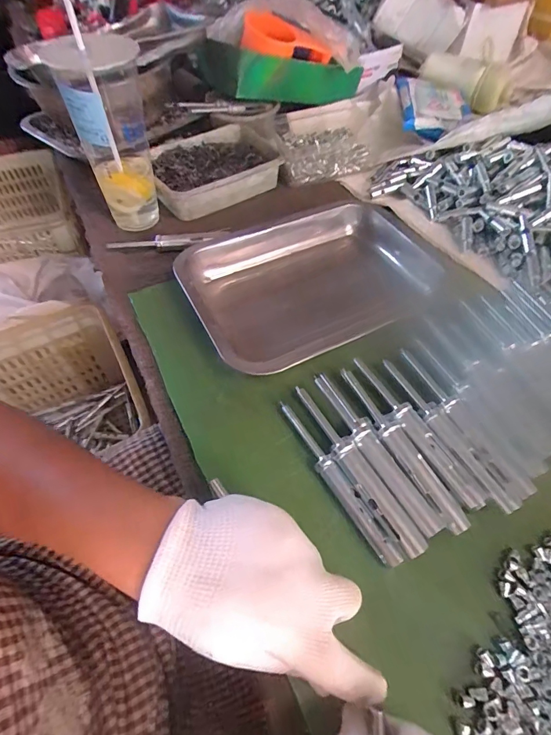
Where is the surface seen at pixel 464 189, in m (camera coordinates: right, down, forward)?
(0.242, -0.227, 0.515)

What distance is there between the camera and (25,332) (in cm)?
81.2

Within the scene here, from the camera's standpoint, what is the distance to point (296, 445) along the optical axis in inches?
13.15

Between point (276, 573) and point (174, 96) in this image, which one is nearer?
point (276, 573)

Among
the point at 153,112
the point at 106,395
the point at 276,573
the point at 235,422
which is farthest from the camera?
the point at 106,395

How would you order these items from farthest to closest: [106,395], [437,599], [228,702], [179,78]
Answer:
[106,395]
[179,78]
[228,702]
[437,599]

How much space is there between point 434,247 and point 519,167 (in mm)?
151

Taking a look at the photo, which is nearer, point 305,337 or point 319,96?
point 305,337

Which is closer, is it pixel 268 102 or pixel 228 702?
pixel 228 702

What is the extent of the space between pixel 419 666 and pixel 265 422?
0.20 metres

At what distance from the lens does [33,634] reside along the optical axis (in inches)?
9.40

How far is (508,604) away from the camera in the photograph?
0.885 feet

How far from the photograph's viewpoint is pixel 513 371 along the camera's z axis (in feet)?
1.10

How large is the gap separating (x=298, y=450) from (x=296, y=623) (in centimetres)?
13.7

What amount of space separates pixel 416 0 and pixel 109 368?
100.8 centimetres

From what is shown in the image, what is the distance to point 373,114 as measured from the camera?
661 mm

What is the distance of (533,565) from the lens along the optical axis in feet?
0.93

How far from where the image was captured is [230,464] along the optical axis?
1.050ft

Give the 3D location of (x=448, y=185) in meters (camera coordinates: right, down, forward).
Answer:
(0.226, -0.239, 0.528)

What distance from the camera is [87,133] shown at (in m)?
0.41

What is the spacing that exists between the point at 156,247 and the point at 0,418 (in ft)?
0.91

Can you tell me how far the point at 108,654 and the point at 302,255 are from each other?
42.9 centimetres

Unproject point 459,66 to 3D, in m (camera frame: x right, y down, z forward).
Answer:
(0.310, -0.506, 0.677)
